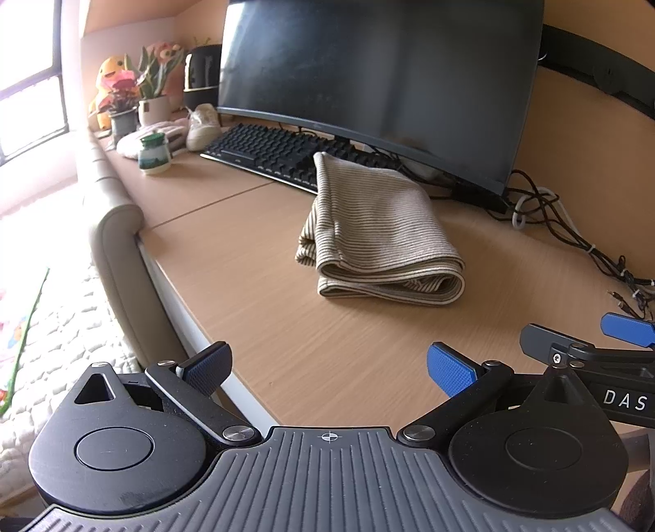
Where in the image can you see the black keyboard? <270, 152>
Give me the depth of the wooden desk seen at <327, 348>. (in cm) 27.0 cm
Could you check if the beige striped garment is closer to the camera than 20 cm? Return a boolean. false
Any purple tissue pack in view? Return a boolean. false
